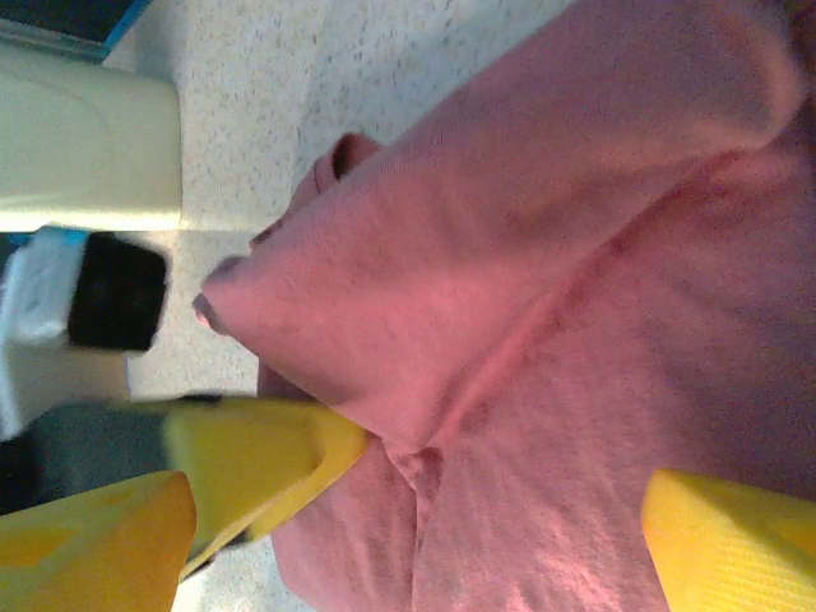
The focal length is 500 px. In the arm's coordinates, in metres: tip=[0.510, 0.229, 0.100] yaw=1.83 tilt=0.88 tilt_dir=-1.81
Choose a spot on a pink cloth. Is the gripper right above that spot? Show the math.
Pink cloth: pixel (553, 293)
Going straight down, the gripper lands at: (583, 425)
Offset right in the picture ~ -0.010 m
Offset up in the picture ~ 0.036 m
Picture right, in the arm's axes = (cos(yaw), sin(yaw)) = (cos(1.83), sin(1.83)) = (-0.256, 0.967)
Picture up, in the arm's axes = (-sin(yaw), cos(yaw)) = (-0.967, -0.256)
Move = offset right * picture right + offset up * picture up = -0.010 * (-0.256, 0.967) + 0.036 * (-0.967, -0.256) = (-0.032, -0.019) m
Target = tip + move = (0.510, 0.229) + (-0.032, -0.019) = (0.478, 0.210) m
Length of the move = sqrt((-0.032)**2 + (-0.019)**2) = 0.037 m
Lined up (within 0.02 m)? 0.037 >= 0.02, so no
